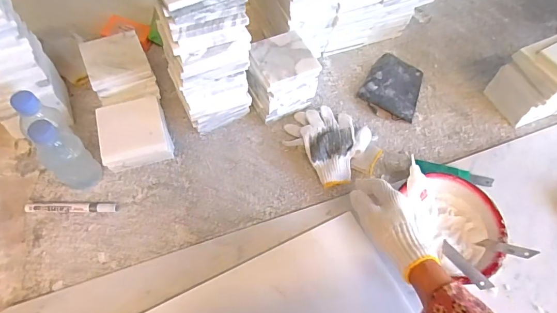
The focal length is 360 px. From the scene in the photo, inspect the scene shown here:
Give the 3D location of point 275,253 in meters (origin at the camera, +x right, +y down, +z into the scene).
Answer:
(-0.005, 0.145, 0.540)

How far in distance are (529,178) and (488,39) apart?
391 mm

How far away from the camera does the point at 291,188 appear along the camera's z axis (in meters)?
0.64

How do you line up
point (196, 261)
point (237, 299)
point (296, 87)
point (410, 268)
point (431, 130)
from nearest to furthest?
point (410, 268) < point (237, 299) < point (196, 261) < point (296, 87) < point (431, 130)

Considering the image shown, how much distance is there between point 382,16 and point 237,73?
0.39m

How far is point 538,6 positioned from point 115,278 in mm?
1160

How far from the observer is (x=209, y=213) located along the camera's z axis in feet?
1.98

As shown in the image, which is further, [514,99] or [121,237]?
[514,99]

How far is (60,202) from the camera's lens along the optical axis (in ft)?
1.98

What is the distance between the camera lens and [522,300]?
556 mm

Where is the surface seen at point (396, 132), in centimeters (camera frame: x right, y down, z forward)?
(23.3, -4.8, 71.5)

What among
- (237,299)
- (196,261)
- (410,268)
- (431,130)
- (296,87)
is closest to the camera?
(410,268)

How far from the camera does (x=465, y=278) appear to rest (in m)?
0.52

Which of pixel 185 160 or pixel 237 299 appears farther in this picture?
pixel 185 160

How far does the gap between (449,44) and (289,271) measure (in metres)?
0.67

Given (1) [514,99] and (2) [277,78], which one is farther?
(1) [514,99]

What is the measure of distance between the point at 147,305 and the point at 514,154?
0.70 m

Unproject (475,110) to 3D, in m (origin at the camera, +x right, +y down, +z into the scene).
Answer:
(0.409, -0.096, 0.752)

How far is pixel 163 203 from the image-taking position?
0.61m

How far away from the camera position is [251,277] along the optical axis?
0.51m

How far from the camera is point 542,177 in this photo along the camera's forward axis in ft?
2.18

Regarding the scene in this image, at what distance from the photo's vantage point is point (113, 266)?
56.0cm

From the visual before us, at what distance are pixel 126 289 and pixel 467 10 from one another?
0.99 metres
